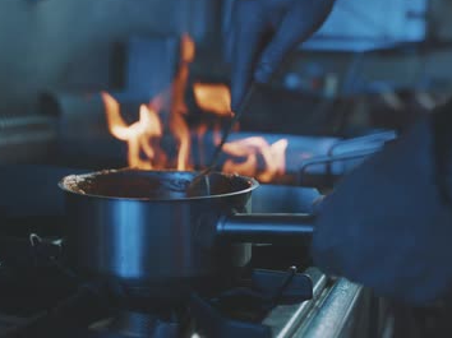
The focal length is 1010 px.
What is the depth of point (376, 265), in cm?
73.9
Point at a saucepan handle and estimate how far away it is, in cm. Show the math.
Location: (266, 228)
Opposite edges: (216, 228), (312, 227)
Apparent size = √((312 - 216)² + (228 - 227)²) = 96 px
Actual size ≈ 7.7 cm
Distance from the camera = focal length · actual size / apparent size = 1010 · 7.7 / 96 = 81.0 cm
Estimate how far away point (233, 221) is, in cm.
82.5
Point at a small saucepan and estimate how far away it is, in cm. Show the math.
Location: (166, 228)
Opposite edges: (67, 223), (312, 231)
Apparent size = √((312 - 67)² + (231 - 223)²) = 245 px
Actual size ≈ 20.3 cm
Distance from the camera = focal length · actual size / apparent size = 1010 · 20.3 / 245 = 83.7 cm
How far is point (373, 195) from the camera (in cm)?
73.5
